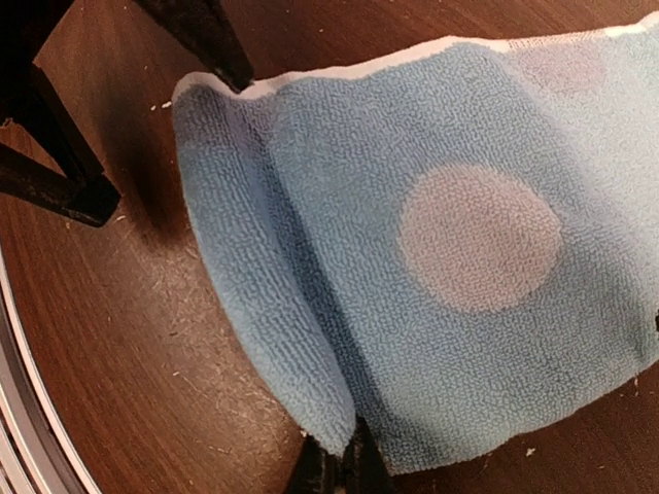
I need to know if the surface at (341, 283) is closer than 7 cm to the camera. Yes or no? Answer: No.
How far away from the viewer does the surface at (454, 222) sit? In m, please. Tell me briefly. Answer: From the lens, the surface at (454, 222) is about 0.099 m away.
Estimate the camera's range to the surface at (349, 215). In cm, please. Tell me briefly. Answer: The range from the camera to the surface at (349, 215) is 10.2 cm.
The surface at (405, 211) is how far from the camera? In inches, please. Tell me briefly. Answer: The distance between the lens and the surface at (405, 211) is 4.0 in.
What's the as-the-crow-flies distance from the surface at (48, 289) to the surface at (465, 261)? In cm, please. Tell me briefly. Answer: The surface at (465, 261) lies at a distance from the surface at (48, 289) of about 17.0 cm.
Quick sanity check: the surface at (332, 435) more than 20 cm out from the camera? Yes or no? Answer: No.
